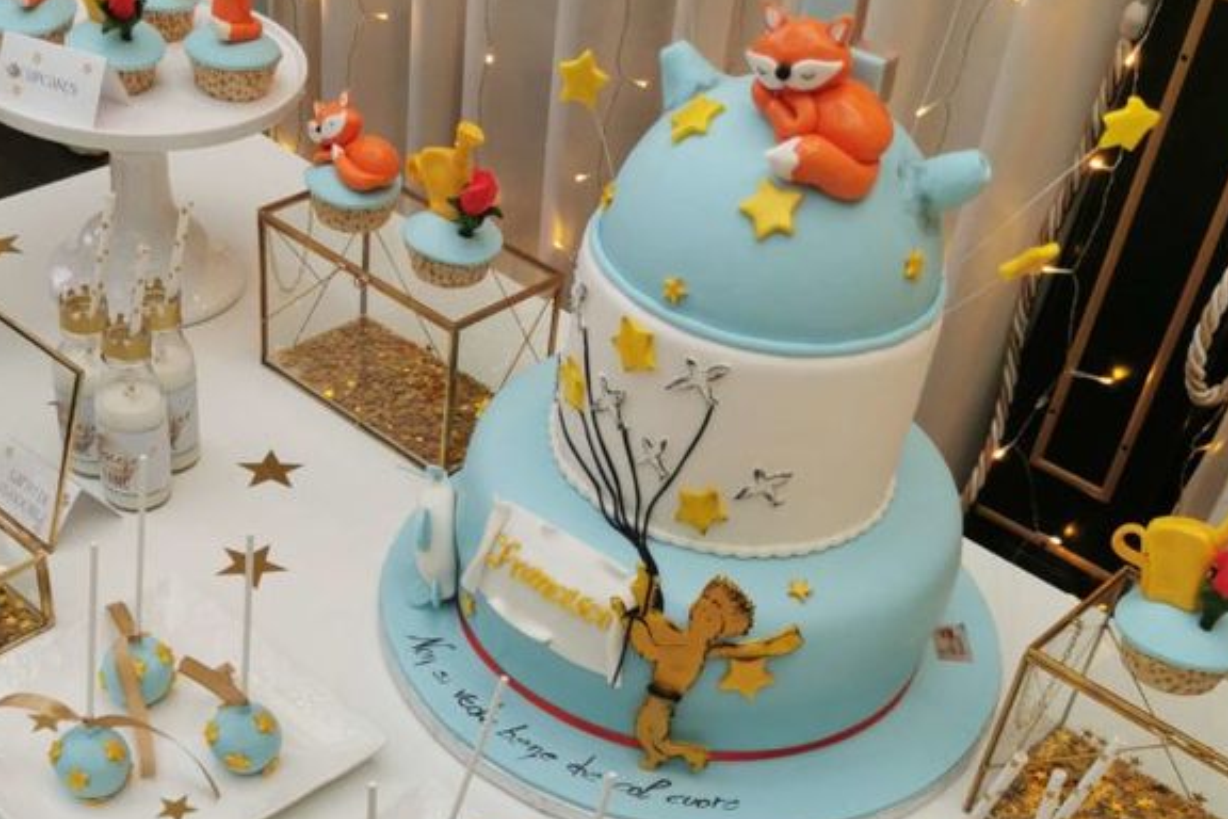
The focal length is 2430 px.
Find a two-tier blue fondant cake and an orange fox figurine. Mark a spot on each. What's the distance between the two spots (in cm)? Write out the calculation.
Two-tier blue fondant cake: at (723, 474), depth ~ 115.3 cm
Orange fox figurine: at (817, 105), depth ~ 109.0 cm
Difference in the image plane ~ 16.3 cm
Depth difference = 115.3 - 109.0 = 6.3 cm
Total distance = sqrt(difference in the image plane**2 + depth difference**2) = sqrt(16.3**2 + 6.3**2) = 17.5 cm
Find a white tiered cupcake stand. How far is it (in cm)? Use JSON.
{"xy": [143, 163], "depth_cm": 147.5}
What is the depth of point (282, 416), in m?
1.464
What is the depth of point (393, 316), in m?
1.521
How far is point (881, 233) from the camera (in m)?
1.111
